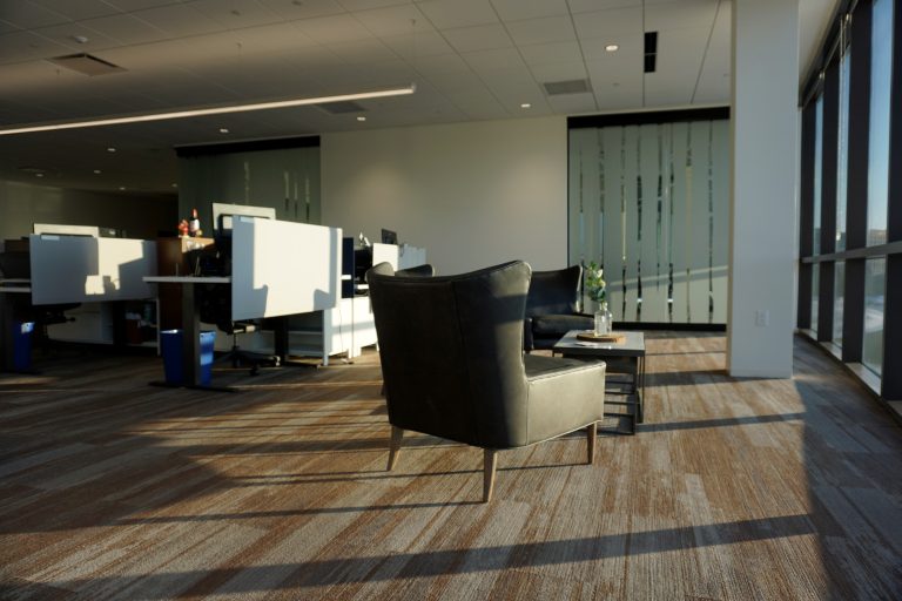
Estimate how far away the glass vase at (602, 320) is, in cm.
384.2
